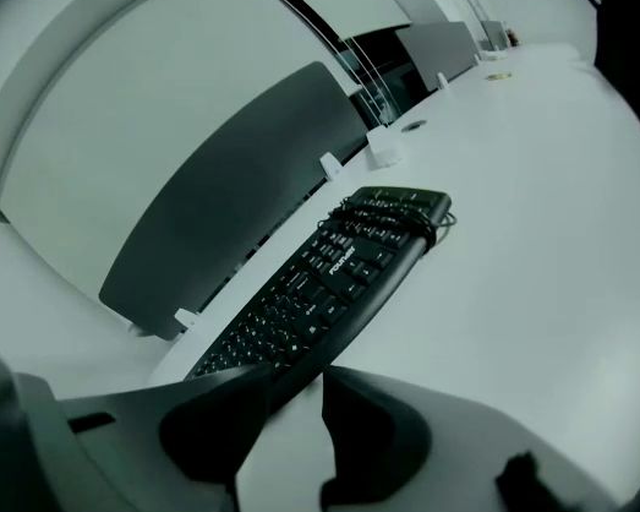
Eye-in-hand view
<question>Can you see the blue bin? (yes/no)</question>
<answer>No.</answer>
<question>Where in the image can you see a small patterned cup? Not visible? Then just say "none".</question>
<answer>none</answer>
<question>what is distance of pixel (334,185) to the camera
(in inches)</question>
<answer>Looks like 15.1 inches.</answer>
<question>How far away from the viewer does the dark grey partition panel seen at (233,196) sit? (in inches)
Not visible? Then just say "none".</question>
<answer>Close to 13.1 inches.</answer>
